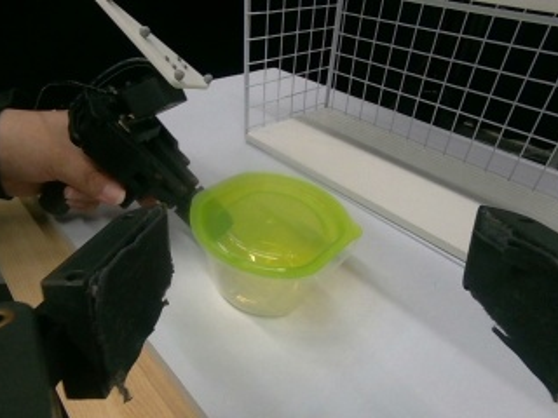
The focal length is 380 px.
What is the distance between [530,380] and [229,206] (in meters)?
0.225

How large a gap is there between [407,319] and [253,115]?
0.369m

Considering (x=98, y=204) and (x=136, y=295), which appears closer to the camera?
(x=136, y=295)

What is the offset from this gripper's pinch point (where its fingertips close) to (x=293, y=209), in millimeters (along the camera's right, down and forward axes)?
(2, -8, 160)

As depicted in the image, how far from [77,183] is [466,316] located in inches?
12.13

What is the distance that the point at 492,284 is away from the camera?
8.6 cm

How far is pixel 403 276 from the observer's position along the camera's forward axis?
0.304 m

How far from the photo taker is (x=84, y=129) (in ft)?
0.832

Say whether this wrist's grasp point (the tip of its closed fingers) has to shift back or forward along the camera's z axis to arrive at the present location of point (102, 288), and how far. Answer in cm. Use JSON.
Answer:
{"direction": "back", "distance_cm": 4.8}

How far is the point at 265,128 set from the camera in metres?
0.488

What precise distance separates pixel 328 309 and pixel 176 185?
14.6cm

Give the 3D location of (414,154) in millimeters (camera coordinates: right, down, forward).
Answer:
(161, -65, 449)

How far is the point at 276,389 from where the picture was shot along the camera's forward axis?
0.222m

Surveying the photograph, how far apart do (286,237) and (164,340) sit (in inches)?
4.09

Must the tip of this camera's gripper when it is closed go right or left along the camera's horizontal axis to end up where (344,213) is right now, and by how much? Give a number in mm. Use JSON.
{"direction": "right", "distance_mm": 36}

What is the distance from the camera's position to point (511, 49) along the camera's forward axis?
437 millimetres

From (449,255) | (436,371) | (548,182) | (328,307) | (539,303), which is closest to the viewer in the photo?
(539,303)

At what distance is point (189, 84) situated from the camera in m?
0.267

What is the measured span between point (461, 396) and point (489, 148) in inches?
13.56

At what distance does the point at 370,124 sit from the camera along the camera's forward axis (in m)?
0.512

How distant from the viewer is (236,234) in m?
0.249

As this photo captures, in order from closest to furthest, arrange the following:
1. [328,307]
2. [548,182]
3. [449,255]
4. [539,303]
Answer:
[539,303] → [328,307] → [449,255] → [548,182]

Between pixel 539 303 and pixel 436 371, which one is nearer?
pixel 539 303

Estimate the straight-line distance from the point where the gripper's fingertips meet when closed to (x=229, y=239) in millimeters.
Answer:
139

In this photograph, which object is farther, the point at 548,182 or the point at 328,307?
the point at 548,182

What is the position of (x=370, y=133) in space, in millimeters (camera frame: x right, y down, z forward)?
(118, -98, 488)

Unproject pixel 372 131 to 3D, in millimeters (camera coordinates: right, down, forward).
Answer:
(122, -101, 495)
